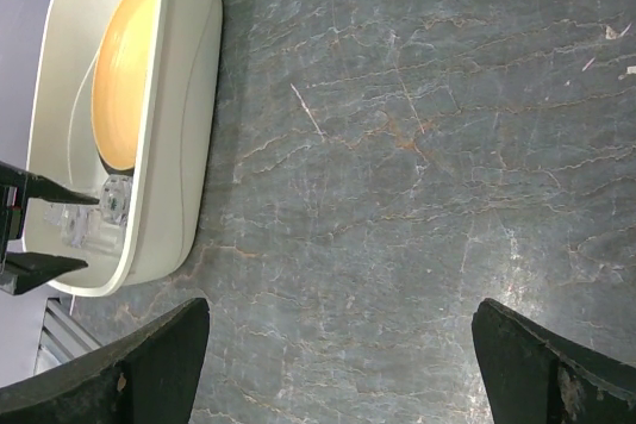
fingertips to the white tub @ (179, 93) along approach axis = 29 centimeters.
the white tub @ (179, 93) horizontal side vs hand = Left.
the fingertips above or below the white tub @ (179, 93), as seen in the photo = Below.
